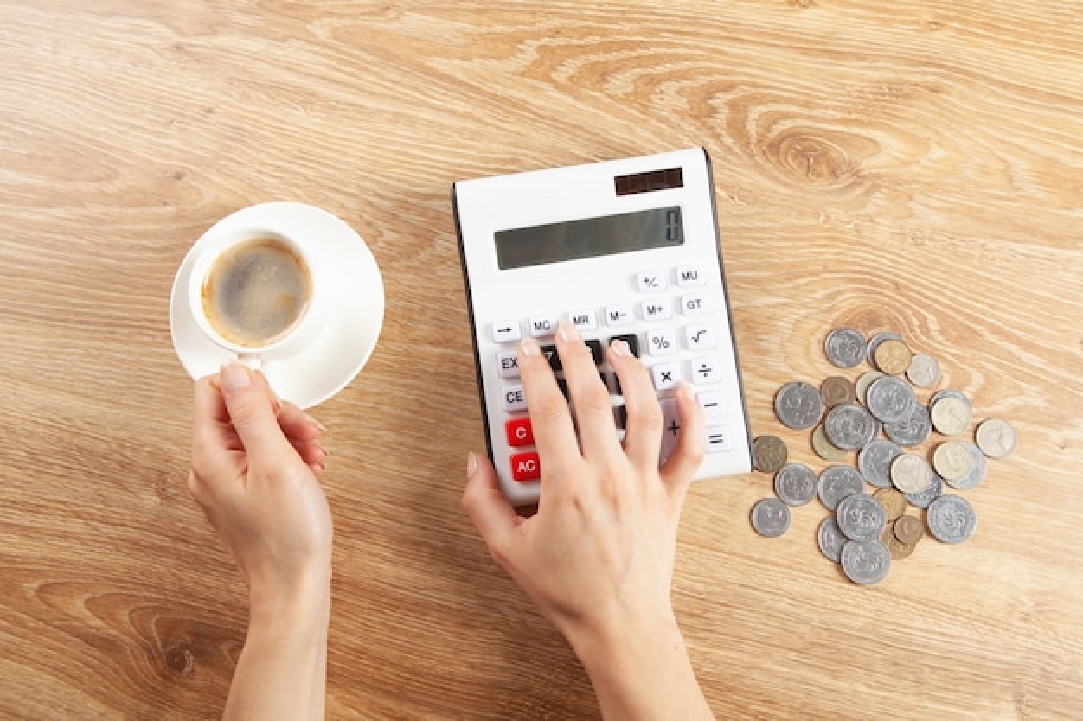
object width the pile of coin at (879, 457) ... 130 mm
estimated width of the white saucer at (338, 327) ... 117 mm
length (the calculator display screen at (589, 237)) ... 100 mm
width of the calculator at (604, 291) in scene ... 150 mm
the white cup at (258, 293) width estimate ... 71 mm
